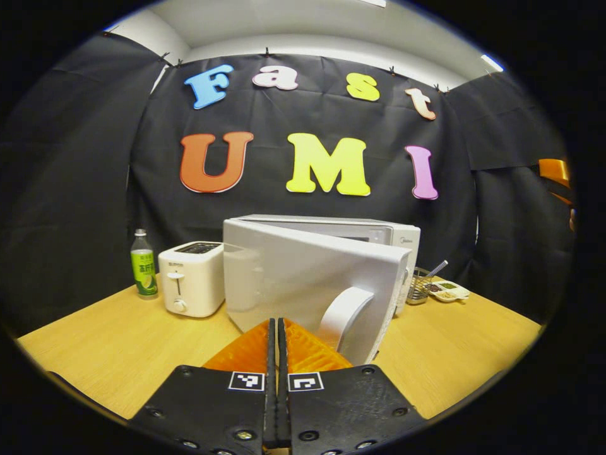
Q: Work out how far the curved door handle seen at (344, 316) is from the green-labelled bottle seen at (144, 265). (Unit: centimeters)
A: About 47.9 centimeters
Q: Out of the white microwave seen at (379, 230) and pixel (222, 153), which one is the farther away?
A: Pixel (222, 153)
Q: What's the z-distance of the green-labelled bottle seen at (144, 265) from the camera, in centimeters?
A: About 36.9 centimeters
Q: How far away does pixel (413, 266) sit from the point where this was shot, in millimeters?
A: About 372 millimeters
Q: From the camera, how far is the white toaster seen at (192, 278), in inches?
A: About 13.5 inches
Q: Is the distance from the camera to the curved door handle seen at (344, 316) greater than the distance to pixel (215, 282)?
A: No
